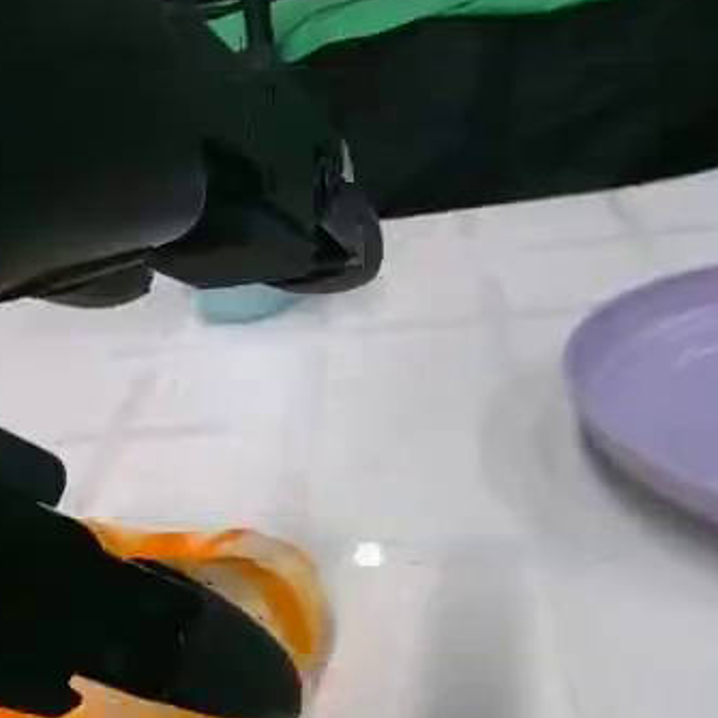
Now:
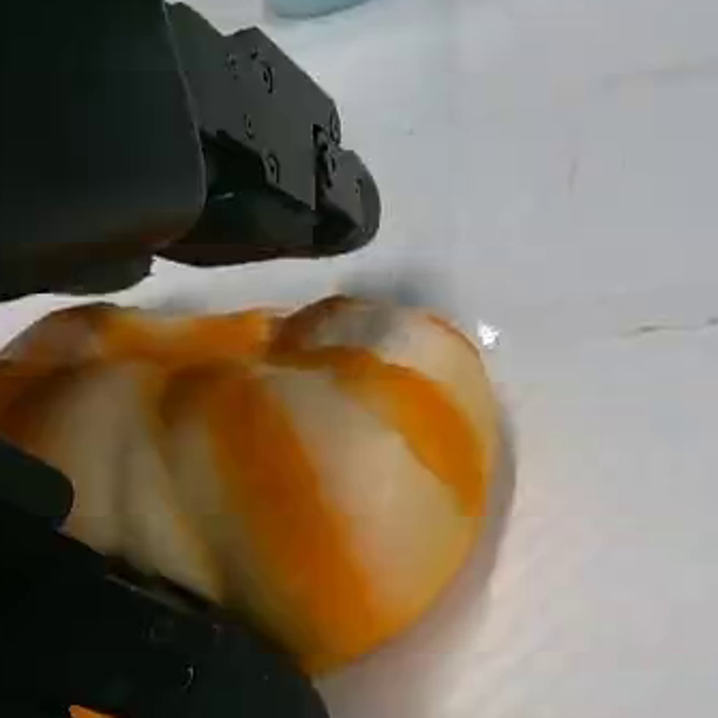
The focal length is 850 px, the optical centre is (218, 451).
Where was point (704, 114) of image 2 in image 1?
[456, 439]
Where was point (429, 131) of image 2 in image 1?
[298, 425]
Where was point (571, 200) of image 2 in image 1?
[378, 483]
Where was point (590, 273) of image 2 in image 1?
[384, 529]
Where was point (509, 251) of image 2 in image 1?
[340, 511]
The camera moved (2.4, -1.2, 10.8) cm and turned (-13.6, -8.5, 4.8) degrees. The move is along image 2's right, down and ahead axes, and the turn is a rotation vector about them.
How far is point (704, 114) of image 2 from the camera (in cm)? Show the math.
Match in image 1: (456, 439)
Lens distortion: too large to triangulate
Estimated depth ≈ 18.9 cm
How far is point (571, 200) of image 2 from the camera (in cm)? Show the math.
Match in image 1: (378, 483)
Lens distortion: small
Corrected for the turn = (378, 483) rotated by (13.6, 8.5, -4.8) degrees = (512, 256)
Disparity in x = 512 - 571 = -59 px
Pixels from centre = 512 - 218 = 294 px
Depth = (focal length × move right - pixels from centre × move ahead) / disparity = (850 × 2.4 - 294 × 10.8) / (-59) = (2040 - 3175.2) / (-59) = -1135.2 / (-59) = 19.2 cm
